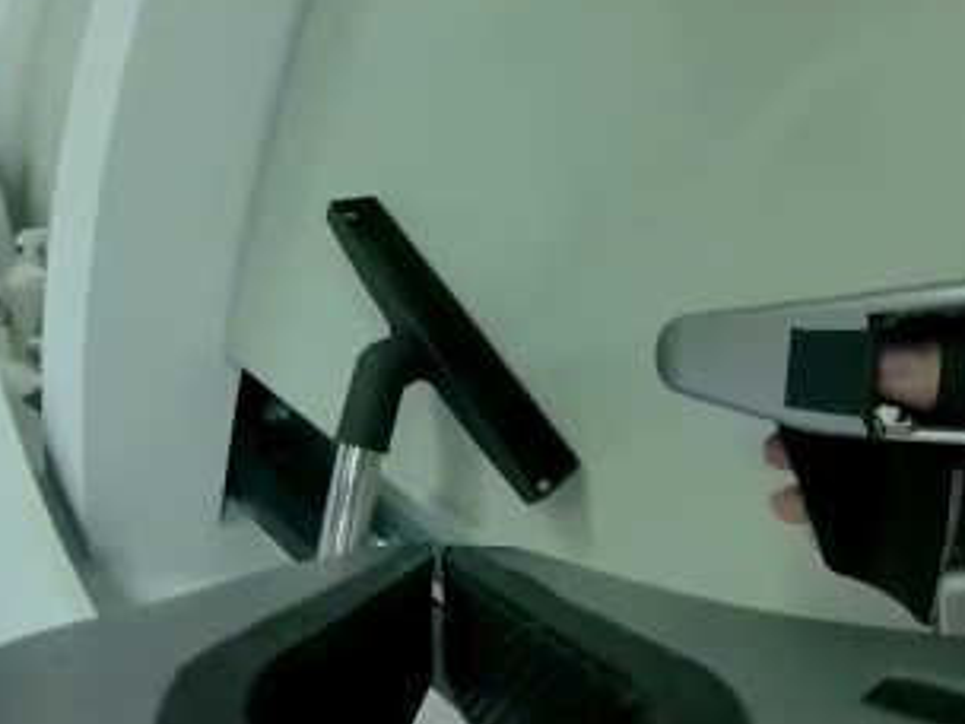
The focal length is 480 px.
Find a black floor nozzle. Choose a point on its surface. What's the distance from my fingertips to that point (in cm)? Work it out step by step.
Where the fingertips would meet: at (466, 535), depth ~ 11.0 cm
Black floor nozzle: at (433, 344), depth ~ 31.1 cm
Forward = object depth - fingertip depth = 31.1 - 11.0 = 20.1 cm
Right of the fingertips ~ -0.8 cm
Down from the fingertips ~ -3.4 cm
Straight-line distance = sqrt(forward**2 + right**2 + down**2) = sqrt(20.1**2 + (-0.8)**2 + (-3.4)**2) = 20.4 cm
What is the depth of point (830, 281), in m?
0.210
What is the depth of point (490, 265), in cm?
33.0
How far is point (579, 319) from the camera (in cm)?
29.3
